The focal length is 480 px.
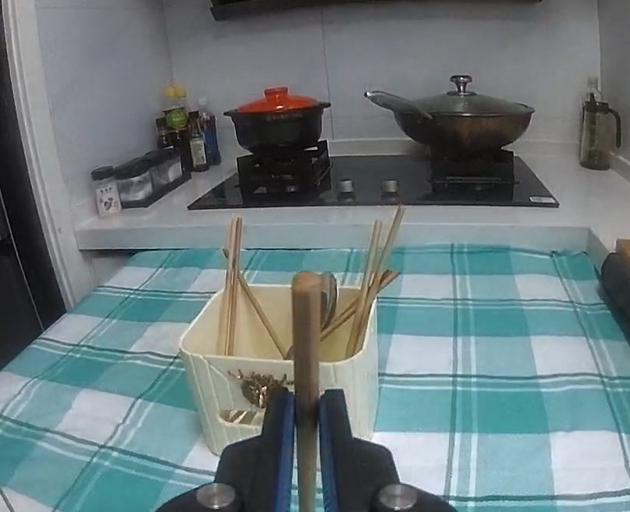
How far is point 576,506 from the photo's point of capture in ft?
1.061

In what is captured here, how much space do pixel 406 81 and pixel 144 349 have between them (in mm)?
1009

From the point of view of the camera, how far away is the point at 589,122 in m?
1.069

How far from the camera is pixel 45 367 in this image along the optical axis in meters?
0.585

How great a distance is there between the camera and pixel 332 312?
1.507 ft

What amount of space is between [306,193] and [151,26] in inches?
29.11

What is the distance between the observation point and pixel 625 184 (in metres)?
0.948

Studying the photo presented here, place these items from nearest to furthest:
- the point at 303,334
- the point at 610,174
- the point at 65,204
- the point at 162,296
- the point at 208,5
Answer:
the point at 303,334
the point at 162,296
the point at 65,204
the point at 610,174
the point at 208,5

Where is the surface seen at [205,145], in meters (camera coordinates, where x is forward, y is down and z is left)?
(1.344, -0.322, 0.315)

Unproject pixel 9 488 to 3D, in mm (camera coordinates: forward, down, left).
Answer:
(378, 238, 314)

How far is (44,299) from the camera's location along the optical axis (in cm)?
98.9

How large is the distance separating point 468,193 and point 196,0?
983mm

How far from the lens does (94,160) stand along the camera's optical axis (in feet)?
3.381

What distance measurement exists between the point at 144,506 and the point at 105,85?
1.005 m

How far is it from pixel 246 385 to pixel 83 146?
85.2 centimetres

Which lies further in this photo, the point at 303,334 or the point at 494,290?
the point at 494,290

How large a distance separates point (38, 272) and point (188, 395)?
2.171 feet

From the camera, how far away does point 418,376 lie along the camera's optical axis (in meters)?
0.519

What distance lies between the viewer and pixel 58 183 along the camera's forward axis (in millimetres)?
912

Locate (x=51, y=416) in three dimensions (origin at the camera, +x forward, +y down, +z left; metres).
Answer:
(0.488, 0.190, 0.315)

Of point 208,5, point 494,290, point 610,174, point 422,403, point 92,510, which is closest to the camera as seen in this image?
point 92,510

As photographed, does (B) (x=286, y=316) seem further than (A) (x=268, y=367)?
Yes
